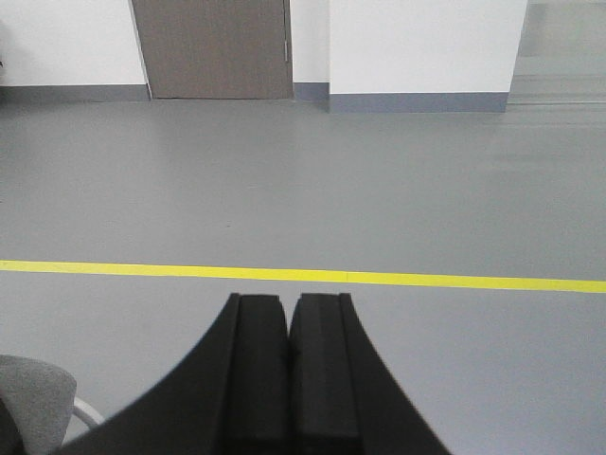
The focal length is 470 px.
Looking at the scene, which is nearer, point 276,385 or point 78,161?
point 276,385

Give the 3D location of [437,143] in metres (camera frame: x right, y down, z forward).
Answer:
(0.704, -0.302, 2.245)

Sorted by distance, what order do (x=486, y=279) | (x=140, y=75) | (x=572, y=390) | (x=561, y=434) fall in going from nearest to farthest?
(x=561, y=434) → (x=572, y=390) → (x=486, y=279) → (x=140, y=75)

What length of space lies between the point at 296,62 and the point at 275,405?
2845 mm

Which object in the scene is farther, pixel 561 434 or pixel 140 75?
pixel 140 75

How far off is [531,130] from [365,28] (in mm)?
965

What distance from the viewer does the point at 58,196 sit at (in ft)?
6.657

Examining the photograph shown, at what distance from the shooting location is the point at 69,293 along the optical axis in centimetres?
148.0

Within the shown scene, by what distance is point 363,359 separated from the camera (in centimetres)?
9.7

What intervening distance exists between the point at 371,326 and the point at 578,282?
0.645 m

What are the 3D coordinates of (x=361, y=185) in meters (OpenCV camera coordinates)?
(0.294, -0.090, 1.954)

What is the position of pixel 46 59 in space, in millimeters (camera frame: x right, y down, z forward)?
(-1531, -928, 2972)

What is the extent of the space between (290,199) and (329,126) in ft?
2.516

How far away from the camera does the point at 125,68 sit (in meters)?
2.948

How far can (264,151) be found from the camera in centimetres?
230.0

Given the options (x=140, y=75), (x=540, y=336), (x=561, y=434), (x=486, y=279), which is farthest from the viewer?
(x=140, y=75)

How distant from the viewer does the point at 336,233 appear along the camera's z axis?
167.0cm

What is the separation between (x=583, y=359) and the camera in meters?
1.159

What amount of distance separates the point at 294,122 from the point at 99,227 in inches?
47.68

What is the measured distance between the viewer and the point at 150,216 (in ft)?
6.058

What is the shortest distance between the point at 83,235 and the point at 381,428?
6.095 ft

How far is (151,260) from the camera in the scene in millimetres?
1607

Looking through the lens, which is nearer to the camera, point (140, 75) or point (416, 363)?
point (416, 363)
